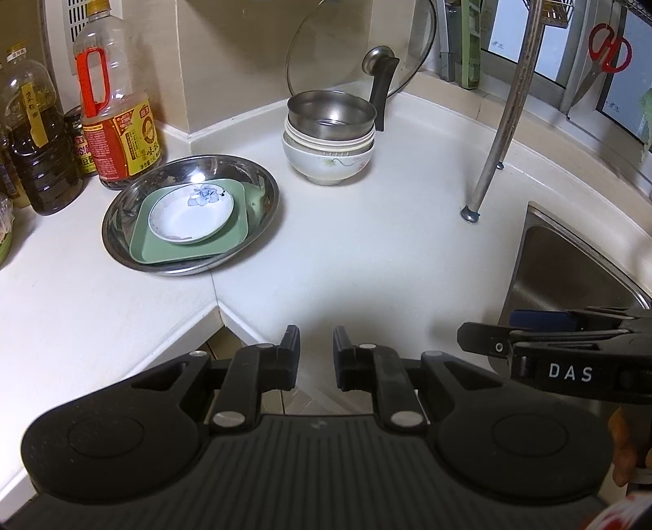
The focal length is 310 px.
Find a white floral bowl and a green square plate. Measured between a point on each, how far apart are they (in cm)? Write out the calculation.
White floral bowl: at (322, 170), depth ≈ 36.6 cm
Green square plate: at (148, 249), depth ≈ 30.9 cm
Offset across the image ≈ 22.2 cm
Depth offset = 36.6 - 30.9 = 5.7 cm
Distance = √(offset across the image² + depth offset²) = √(22.2² + 5.7²) = 22.9 cm
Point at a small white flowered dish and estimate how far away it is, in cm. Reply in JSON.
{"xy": [186, 216], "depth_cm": 34.7}
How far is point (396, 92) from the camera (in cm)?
60.7
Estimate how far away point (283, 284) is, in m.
0.298
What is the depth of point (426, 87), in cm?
57.3
